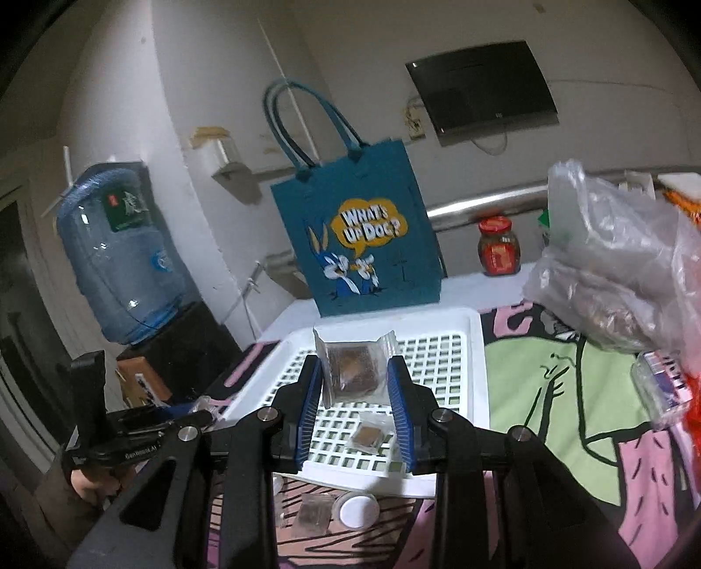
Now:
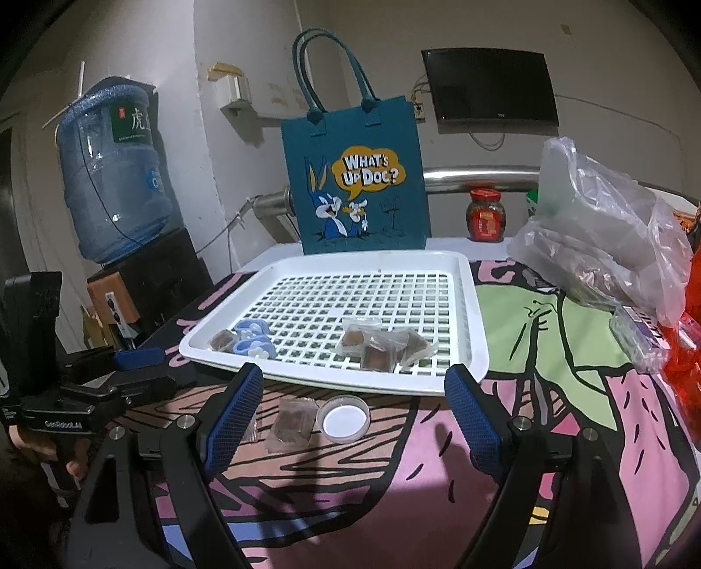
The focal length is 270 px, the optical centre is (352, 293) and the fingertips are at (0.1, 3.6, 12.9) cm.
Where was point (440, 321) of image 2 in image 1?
[451, 399]
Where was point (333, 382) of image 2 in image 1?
[344, 484]
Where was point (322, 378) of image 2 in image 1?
[333, 482]
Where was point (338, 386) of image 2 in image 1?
[349, 488]
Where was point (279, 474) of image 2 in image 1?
[304, 554]
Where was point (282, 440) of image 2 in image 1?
[304, 528]
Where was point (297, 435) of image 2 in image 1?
[316, 526]
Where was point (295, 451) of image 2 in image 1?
[316, 536]
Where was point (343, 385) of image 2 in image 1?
[351, 488]
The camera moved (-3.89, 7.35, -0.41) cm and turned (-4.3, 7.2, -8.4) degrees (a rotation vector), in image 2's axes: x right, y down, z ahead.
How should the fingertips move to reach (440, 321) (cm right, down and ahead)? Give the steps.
Same point in image 1: (451, 399)
Lens distortion: too large to triangulate
Depth ≈ 27.9 cm
Right of the camera ≈ 9.5 cm
Down from the camera ≈ 3.0 cm
Offset = (right, down, depth) − fingertips = (9.5, 3.0, 27.9) − (0.1, 3.6, 12.9) = (9.4, -0.6, 15.0) cm
Between the fingers? no
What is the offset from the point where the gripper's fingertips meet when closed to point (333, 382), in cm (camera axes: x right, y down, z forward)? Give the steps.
Same point in image 1: (344, 484)
Lens distortion: too large to triangulate
Depth ≈ 18.9 cm
Right of the camera ≈ -1.4 cm
Down from the camera ≈ 6.5 cm
Offset = (right, down, depth) − fingertips = (-1.4, 6.5, 18.9) − (0.1, 3.6, 12.9) = (-1.5, 2.9, 6.0) cm
Between the fingers? no
